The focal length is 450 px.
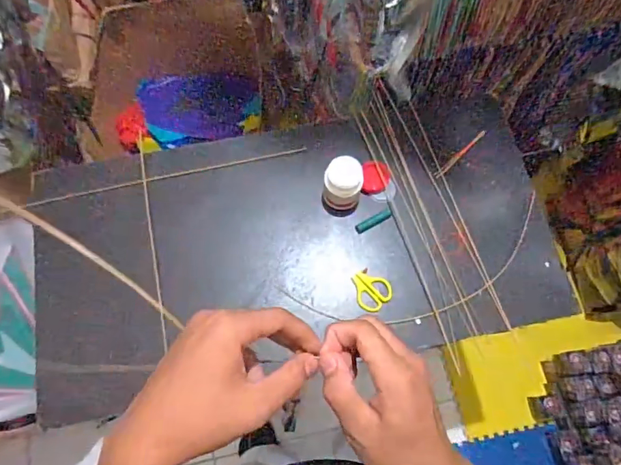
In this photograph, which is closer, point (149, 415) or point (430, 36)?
point (149, 415)

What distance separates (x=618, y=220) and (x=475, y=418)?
0.684 meters

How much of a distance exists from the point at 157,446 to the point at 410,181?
1.894 ft

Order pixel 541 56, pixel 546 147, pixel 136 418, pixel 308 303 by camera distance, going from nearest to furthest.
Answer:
pixel 136 418, pixel 308 303, pixel 541 56, pixel 546 147

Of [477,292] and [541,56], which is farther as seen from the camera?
[541,56]

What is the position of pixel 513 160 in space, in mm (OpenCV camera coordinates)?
(344, -122, 765)

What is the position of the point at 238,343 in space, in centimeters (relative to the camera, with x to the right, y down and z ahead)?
(-4.7, 7.4, 29.8)

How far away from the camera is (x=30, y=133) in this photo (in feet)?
2.883

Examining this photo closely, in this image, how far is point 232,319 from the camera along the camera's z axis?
0.306 metres

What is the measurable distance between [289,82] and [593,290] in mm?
1111

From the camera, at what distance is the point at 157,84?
1.347m

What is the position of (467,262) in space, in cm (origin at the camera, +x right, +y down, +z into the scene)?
(24.2, 4.6, 69.6)

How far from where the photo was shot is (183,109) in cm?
139.6

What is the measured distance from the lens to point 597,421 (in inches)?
45.67

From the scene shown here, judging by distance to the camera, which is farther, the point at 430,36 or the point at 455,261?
the point at 430,36

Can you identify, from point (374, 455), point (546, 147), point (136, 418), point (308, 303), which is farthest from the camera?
point (546, 147)

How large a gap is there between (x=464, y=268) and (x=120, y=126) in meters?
1.053

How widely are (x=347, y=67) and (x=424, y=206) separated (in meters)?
0.378

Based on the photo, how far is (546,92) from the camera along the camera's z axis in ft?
3.511

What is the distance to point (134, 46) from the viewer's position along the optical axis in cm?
128.4

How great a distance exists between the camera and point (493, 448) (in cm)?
129.2

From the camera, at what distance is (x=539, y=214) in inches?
59.48

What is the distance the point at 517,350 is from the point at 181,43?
4.466 ft
